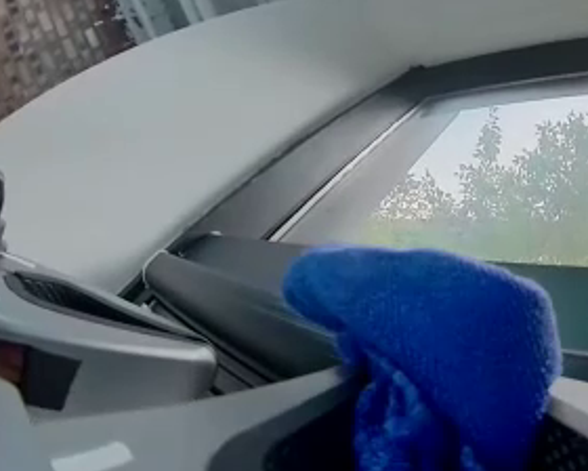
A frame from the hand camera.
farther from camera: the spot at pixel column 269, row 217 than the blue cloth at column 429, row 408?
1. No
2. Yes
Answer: 2.
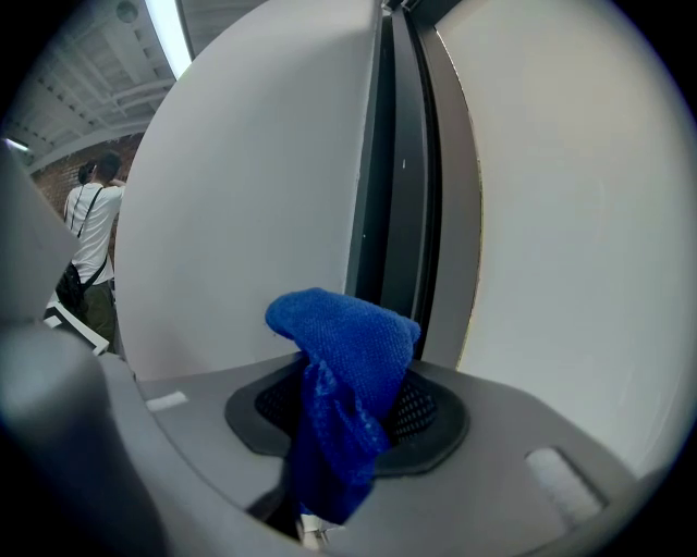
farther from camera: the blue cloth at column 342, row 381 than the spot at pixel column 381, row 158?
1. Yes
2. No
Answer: 2.
